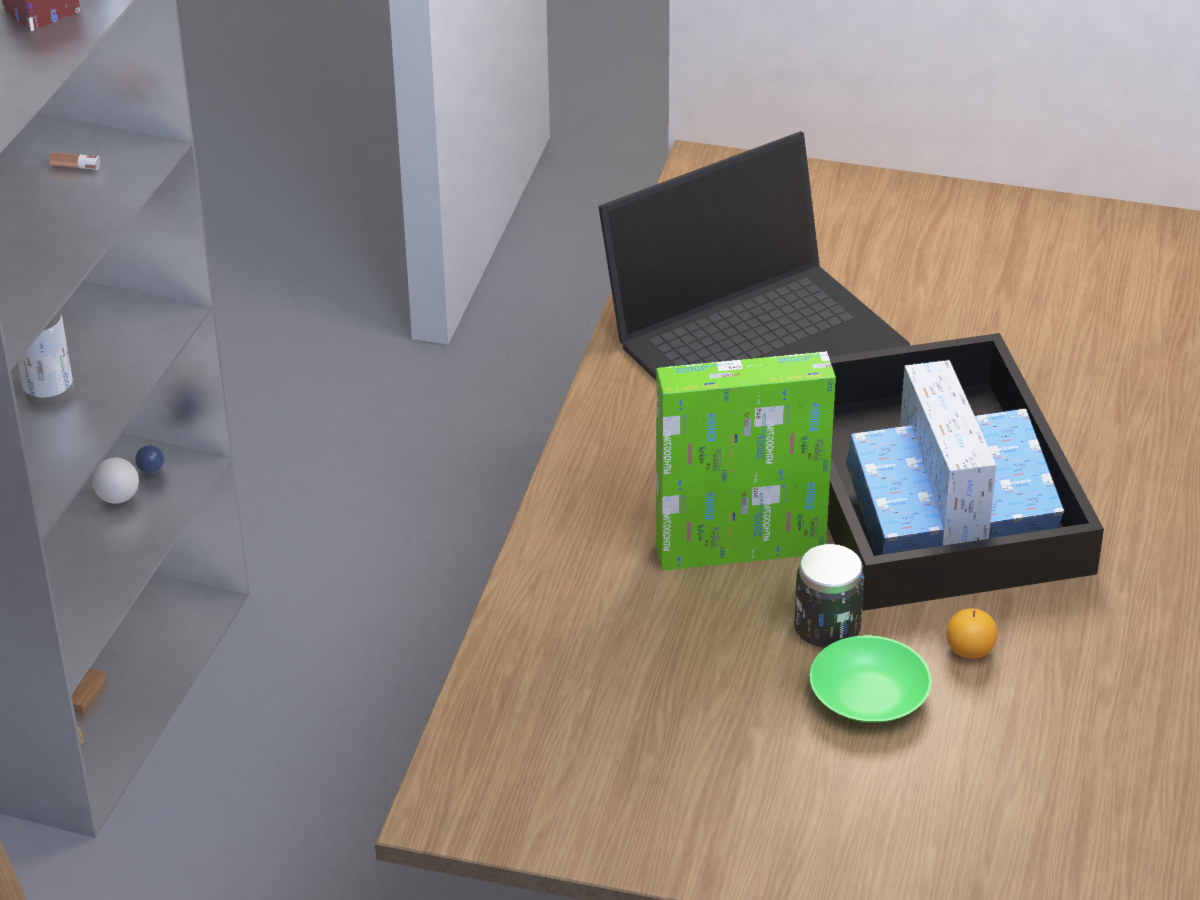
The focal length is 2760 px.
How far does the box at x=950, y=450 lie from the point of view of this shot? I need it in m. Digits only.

3.34

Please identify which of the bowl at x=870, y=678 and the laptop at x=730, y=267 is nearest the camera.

bowl

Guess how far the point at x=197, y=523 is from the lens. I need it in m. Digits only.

4.24

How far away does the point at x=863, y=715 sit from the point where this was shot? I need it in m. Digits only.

3.22

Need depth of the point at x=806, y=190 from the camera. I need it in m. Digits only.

3.83

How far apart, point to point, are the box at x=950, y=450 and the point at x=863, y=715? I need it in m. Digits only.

0.35

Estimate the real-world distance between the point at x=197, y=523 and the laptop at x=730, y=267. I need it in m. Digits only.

0.98

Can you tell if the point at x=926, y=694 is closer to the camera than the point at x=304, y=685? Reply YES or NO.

YES

